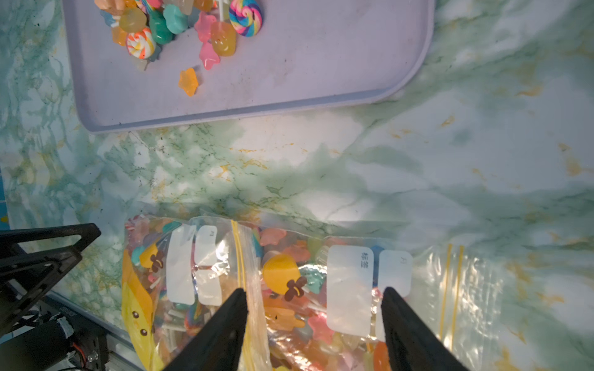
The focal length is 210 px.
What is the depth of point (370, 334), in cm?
13.5
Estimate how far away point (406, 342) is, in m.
0.071
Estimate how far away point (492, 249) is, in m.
0.123
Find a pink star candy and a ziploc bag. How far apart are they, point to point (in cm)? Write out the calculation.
Pink star candy: pixel (322, 333), depth ≈ 14.9 cm
Ziploc bag: pixel (326, 279), depth ≈ 13.7 cm
Offset across the image ≈ 4.2 cm
Depth offset = 14.9 - 13.7 = 1.2 cm
Distance = √(offset across the image² + depth offset²) = √(4.2² + 1.2²) = 4.4 cm
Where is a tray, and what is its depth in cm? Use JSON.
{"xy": [333, 53], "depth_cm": 14.4}
